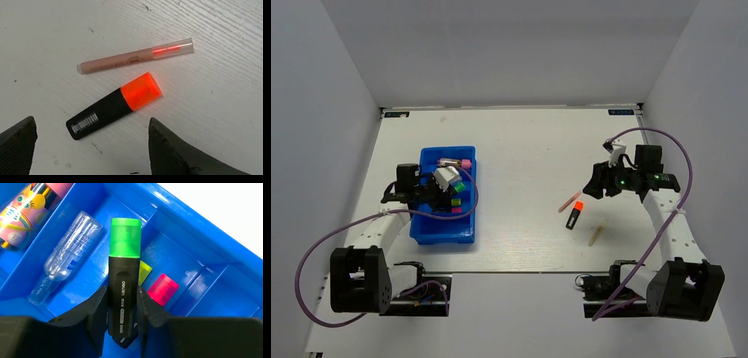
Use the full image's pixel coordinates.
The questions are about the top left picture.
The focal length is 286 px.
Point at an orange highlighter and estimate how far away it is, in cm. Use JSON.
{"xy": [114, 105], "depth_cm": 28.2}
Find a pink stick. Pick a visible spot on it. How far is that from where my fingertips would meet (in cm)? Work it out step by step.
Where the fingertips would meet: at (91, 124), depth ≈ 14.9 cm
Pink stick: at (136, 55), depth ≈ 27.9 cm
Ahead = object depth − fingertip depth = 27.9 − 14.9 = 13.0 cm
Right of the fingertips ≈ 3.8 cm
Down from the fingertips ≈ -5.3 cm
Distance = √(ahead² + right² + down²) = √(13.0² + 3.8² + (-5.3)²) = 14.5 cm
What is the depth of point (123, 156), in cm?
29.7
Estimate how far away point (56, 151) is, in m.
0.32
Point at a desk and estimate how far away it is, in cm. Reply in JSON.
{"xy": [17, 1], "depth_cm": 32.9}
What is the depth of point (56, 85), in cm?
31.8
